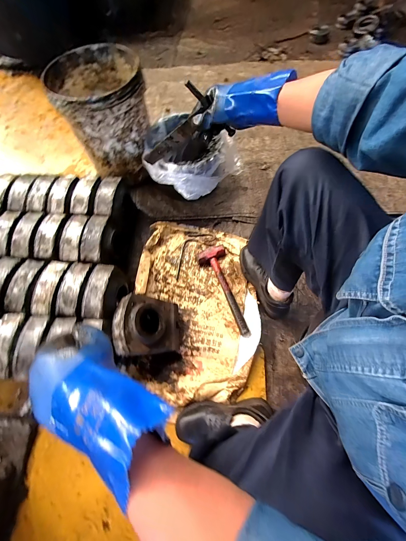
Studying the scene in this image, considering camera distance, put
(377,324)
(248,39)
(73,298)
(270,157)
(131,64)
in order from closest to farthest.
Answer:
(377,324) → (73,298) → (131,64) → (270,157) → (248,39)

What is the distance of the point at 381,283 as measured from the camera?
0.220 m

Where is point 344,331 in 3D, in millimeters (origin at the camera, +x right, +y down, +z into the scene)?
(162, 70, 256)

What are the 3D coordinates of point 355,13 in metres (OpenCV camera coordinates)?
(0.744, -1.258, 1.088)

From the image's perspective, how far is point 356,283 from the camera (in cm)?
23.2

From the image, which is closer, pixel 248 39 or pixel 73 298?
pixel 73 298

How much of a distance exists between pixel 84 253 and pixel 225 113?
0.528 meters

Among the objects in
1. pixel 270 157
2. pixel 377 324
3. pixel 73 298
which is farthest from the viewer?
pixel 270 157

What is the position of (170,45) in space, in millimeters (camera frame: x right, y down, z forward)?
(-172, -1210, 1196)

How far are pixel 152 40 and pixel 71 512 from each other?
1.974 metres

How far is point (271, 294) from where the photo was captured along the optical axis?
2.231 feet

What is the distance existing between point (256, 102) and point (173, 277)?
0.548m

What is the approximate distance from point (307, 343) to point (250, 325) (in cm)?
32.9

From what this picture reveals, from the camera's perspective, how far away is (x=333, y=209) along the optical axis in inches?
14.81

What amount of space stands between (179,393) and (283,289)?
1.390 ft

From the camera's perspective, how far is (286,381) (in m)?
0.673

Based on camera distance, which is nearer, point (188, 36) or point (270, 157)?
point (270, 157)

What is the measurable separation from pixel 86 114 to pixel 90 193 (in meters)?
0.220

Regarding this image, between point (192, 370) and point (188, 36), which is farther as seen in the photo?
point (188, 36)

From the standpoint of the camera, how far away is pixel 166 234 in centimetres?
84.1

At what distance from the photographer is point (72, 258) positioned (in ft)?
2.176

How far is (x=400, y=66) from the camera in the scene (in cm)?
24.6

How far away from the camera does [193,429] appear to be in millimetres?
598
